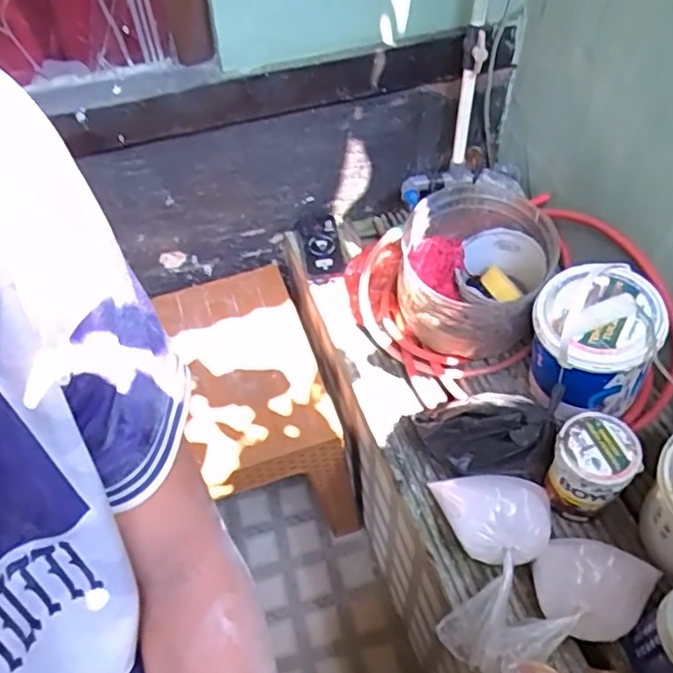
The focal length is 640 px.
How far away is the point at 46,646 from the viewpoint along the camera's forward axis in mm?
328

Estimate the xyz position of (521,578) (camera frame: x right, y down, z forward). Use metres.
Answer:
(0.266, 0.347, 0.922)

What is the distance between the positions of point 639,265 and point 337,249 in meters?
0.550

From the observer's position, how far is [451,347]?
42.47 inches

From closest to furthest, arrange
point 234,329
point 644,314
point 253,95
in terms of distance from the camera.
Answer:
point 644,314 < point 253,95 < point 234,329

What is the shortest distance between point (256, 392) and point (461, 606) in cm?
54.5

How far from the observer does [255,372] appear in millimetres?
1247

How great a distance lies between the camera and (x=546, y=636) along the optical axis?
0.791m

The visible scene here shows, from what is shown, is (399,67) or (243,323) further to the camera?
(243,323)

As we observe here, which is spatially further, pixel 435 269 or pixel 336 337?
pixel 336 337

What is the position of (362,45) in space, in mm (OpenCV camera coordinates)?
(43, -477, 1053)

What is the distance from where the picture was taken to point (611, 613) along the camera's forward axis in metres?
0.802

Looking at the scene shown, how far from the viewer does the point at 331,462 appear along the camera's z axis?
3.985ft

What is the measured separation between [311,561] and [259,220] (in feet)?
2.603

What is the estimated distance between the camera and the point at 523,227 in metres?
1.065

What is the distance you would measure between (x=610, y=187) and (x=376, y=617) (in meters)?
1.001

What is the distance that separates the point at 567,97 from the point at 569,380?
526mm

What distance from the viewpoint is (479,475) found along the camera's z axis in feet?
3.118

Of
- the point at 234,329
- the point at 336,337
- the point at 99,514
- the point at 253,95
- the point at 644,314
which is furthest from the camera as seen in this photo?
the point at 234,329

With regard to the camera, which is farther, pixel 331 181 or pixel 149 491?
pixel 331 181

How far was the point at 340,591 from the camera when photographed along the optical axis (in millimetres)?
1450

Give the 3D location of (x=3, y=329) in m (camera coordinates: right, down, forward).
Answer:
(-0.131, -0.003, 0.252)

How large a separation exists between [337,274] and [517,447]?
49.4 centimetres
